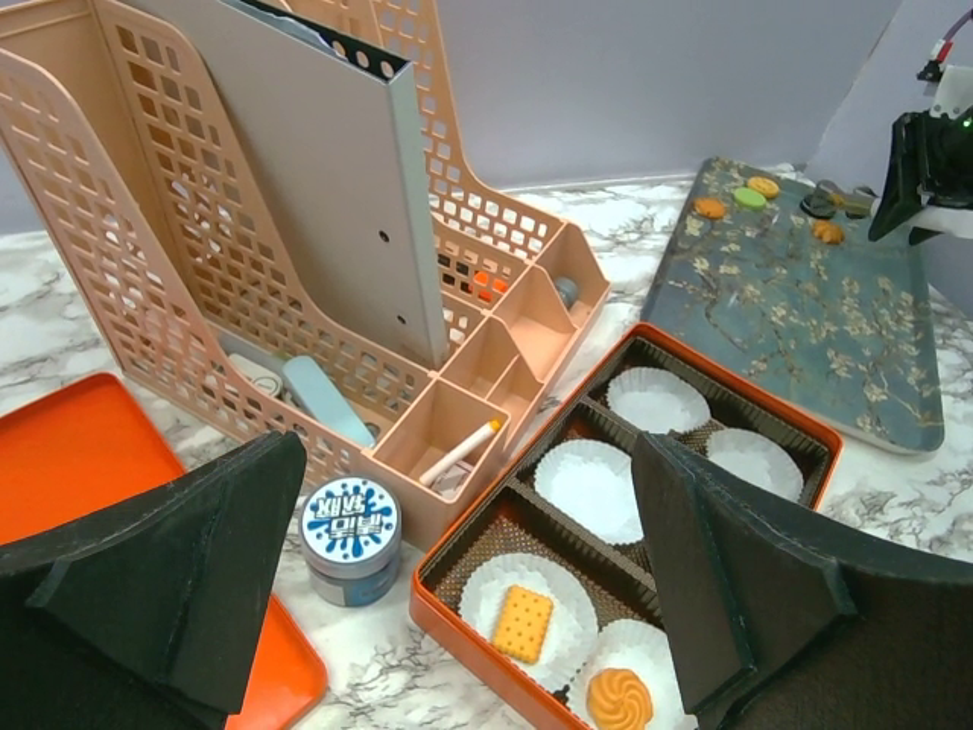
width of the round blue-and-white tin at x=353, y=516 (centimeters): 6.0
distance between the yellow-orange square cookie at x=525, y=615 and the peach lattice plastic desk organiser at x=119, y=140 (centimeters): 42.7
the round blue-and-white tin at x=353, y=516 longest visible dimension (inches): 3.4
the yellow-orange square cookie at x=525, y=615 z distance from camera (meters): 0.405
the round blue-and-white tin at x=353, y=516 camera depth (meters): 0.375
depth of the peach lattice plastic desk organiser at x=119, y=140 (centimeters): 40.3
